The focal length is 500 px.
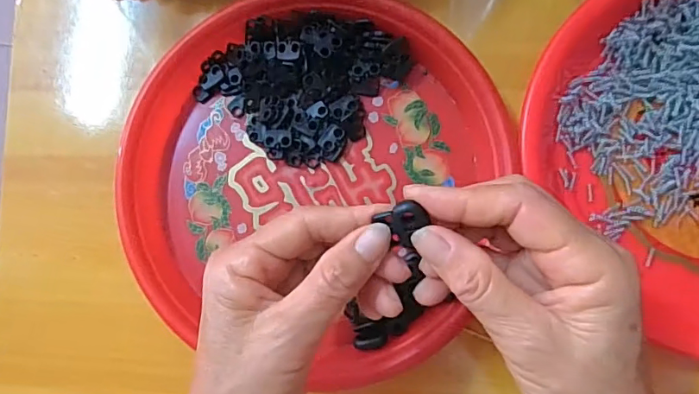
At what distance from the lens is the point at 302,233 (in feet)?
0.709

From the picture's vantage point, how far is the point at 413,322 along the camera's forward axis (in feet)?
0.988

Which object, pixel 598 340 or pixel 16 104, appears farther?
pixel 16 104

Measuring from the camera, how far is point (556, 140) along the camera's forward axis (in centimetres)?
31.6

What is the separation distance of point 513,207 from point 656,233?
167mm

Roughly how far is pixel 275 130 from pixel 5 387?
0.879 feet

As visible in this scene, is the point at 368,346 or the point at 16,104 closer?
the point at 368,346

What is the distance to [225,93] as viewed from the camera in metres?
0.329

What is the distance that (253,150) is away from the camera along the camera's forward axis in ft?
1.072

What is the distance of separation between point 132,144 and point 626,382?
286 millimetres

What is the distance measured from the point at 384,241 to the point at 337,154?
0.115 m

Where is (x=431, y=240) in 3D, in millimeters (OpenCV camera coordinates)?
(33, 18, 208)

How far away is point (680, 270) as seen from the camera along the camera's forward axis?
31.3 centimetres

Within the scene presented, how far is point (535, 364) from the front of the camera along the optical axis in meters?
0.193

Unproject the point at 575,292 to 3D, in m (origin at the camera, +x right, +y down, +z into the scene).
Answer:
(0.084, 0.036, 0.192)

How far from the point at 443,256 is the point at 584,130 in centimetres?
16.6

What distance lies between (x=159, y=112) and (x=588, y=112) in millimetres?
272

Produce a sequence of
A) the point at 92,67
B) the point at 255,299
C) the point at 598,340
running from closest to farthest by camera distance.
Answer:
1. the point at 598,340
2. the point at 255,299
3. the point at 92,67

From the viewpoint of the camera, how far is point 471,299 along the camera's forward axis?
200mm

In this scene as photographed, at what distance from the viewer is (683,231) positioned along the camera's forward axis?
1.028ft

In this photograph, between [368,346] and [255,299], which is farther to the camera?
[368,346]

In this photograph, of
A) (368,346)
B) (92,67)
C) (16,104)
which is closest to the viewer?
(368,346)

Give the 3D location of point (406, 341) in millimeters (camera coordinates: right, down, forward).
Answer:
(33, 86, 298)
